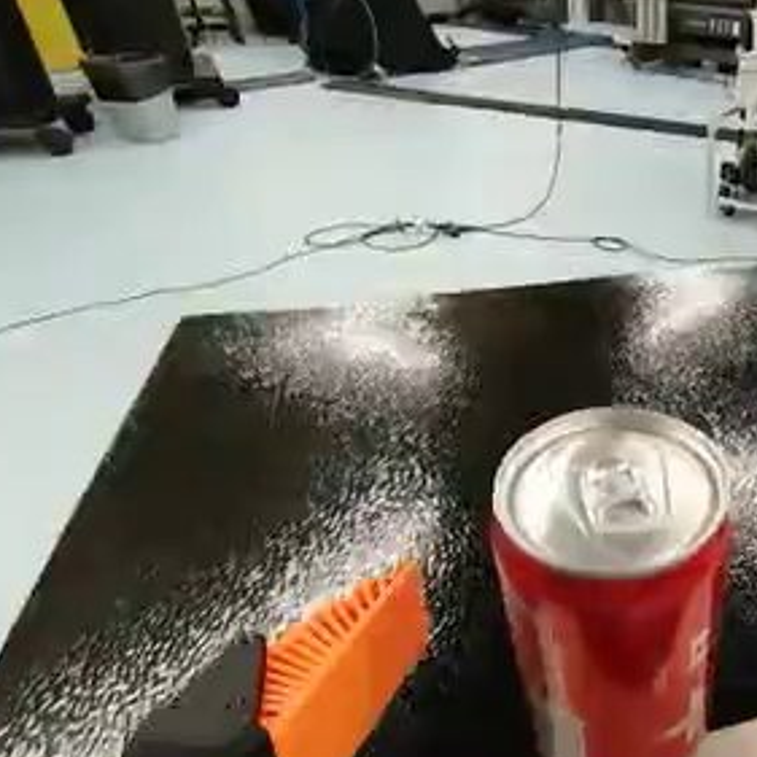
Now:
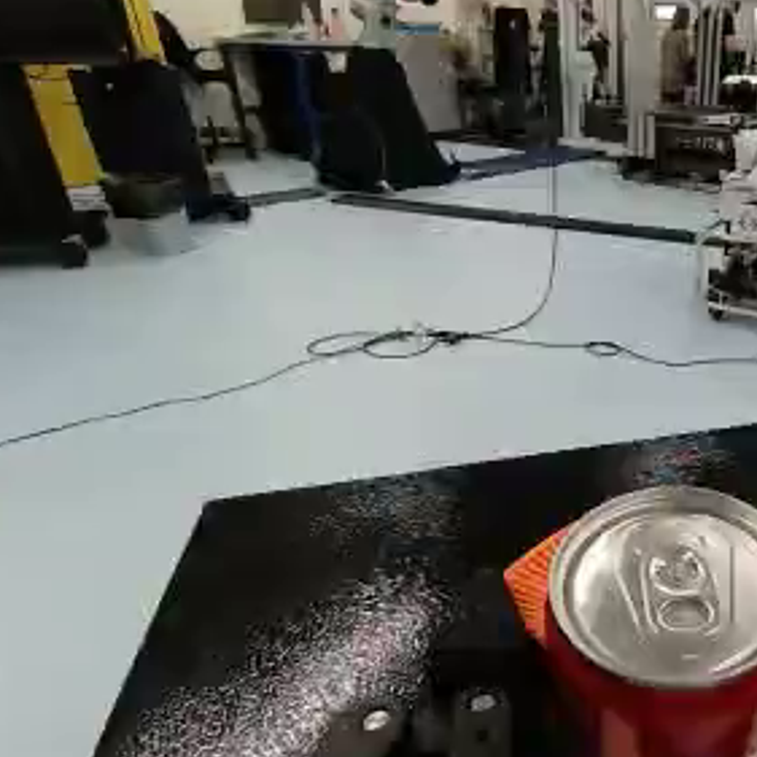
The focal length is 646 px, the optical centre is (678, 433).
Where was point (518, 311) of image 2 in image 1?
[521, 204]
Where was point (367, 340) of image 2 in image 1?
[366, 231]
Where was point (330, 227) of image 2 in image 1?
[322, 114]
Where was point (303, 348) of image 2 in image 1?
[300, 239]
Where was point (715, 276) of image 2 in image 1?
[728, 169]
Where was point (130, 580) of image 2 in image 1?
hidden
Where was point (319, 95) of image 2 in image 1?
out of view
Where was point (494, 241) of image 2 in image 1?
[495, 131]
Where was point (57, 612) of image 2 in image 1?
[66, 492]
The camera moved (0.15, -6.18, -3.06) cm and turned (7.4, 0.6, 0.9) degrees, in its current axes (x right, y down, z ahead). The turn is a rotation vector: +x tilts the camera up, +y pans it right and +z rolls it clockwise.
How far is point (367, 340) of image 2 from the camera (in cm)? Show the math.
Match in image 1: (366, 231)
Lens distortion: small
Without the rotation = (366, 231) rotated by (-7.4, -0.6, -0.9) degrees = (365, 324)
Disparity in y = 324 - 340 = -16 px
Pixels from centre = 324 - 433 = -109 px
Depth = (focal length · move down - pixels from centre · move ahead) / disparity = (646 · (-6.18) - (-109) · (-3.06)) / (-16) = (-3992.28 - 333.54) / (-16) = -4325.82 / (-16) = 270.4 cm
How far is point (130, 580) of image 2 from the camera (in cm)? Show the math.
Match in image 1: hidden, so can't triangulate
Depth by eye ≈ 144.5 cm
